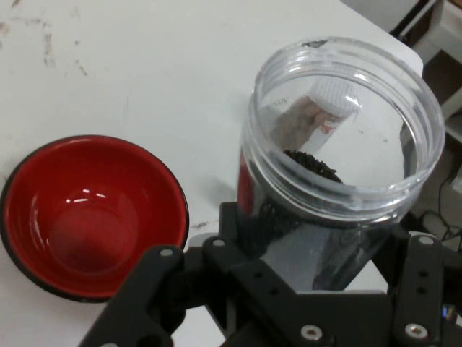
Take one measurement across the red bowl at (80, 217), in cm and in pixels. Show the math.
True size ≈ 15.3 cm
Opposite edges: (16, 264), (161, 162)
Apparent size = √((161 − 16)² + (264 − 162)²) = 177 px
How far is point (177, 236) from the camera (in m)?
0.392
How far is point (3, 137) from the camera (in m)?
0.440
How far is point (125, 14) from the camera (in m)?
0.594
